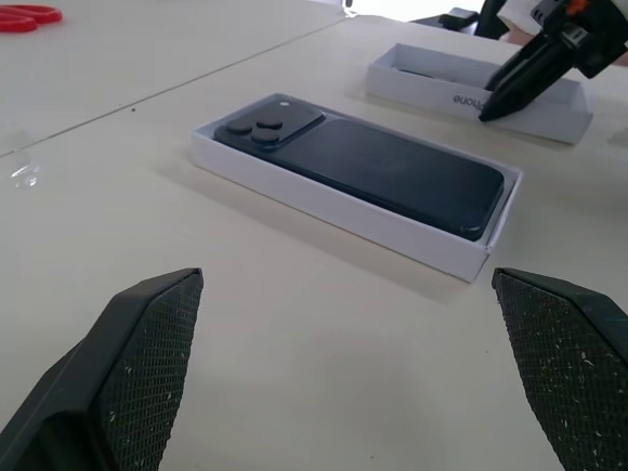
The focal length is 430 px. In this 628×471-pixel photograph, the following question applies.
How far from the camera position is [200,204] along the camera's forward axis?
218 millimetres

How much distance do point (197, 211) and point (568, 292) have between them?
0.567 feet

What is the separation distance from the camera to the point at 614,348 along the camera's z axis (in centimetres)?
6.3

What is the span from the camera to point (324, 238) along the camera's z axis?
0.207 meters

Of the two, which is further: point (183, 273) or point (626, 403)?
point (183, 273)

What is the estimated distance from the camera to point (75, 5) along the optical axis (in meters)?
0.502

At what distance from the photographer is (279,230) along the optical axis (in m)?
0.208

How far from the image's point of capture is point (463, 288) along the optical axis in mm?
189

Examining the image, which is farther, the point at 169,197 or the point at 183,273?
the point at 169,197

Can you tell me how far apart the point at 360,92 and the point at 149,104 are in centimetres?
17.4

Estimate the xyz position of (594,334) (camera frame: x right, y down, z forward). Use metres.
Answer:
(0.044, 0.016, 0.067)

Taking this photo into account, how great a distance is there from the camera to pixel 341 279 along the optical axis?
18.5cm

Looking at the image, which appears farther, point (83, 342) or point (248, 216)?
point (248, 216)

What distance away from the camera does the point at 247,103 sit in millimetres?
323

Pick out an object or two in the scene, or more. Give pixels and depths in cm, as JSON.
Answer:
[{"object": "white box", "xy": [344, 220], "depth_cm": 20.9}]

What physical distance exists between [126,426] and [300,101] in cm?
24.8

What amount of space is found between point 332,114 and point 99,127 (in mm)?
148

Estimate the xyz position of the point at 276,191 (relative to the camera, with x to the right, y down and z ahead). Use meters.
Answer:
(-0.019, -0.023, 0.222)
